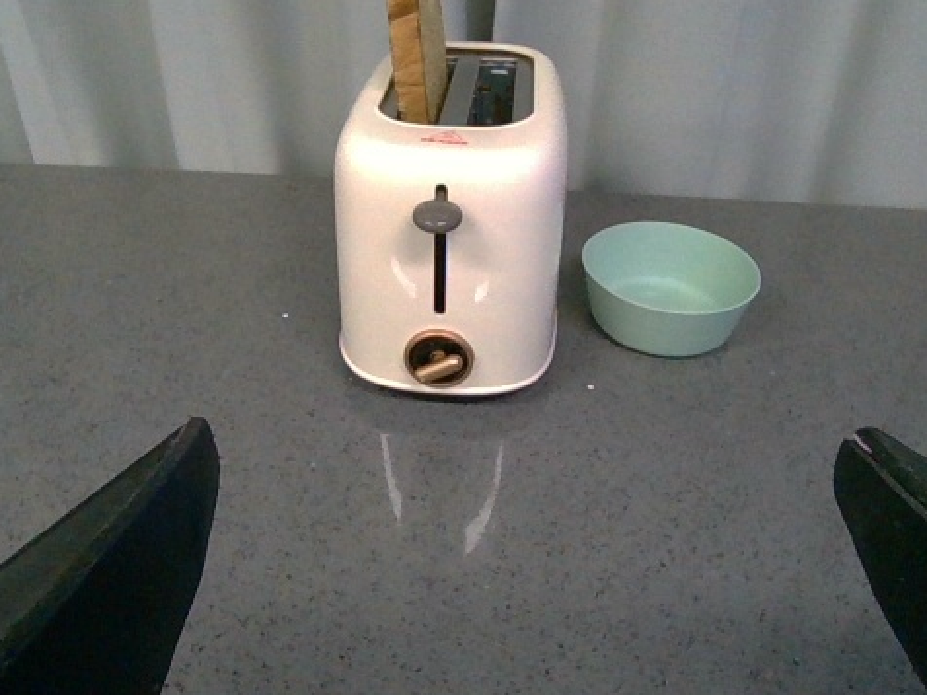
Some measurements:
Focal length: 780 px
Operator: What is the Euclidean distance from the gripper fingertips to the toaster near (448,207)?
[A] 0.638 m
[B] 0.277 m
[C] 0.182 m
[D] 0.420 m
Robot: [B]
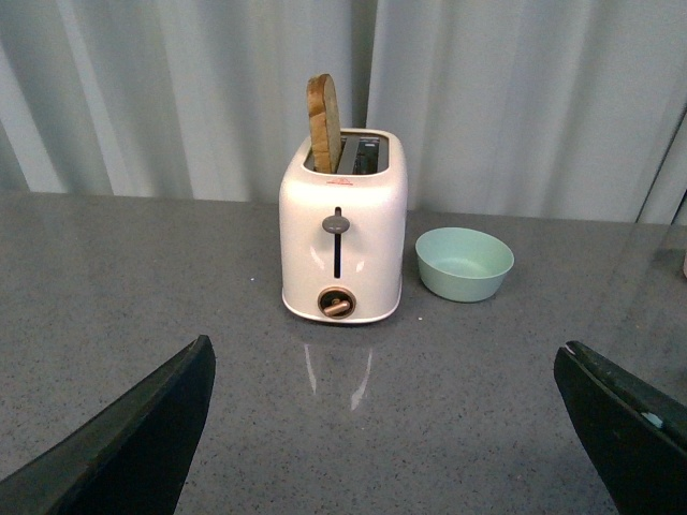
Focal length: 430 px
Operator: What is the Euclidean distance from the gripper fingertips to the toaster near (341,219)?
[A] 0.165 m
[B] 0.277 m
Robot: [B]
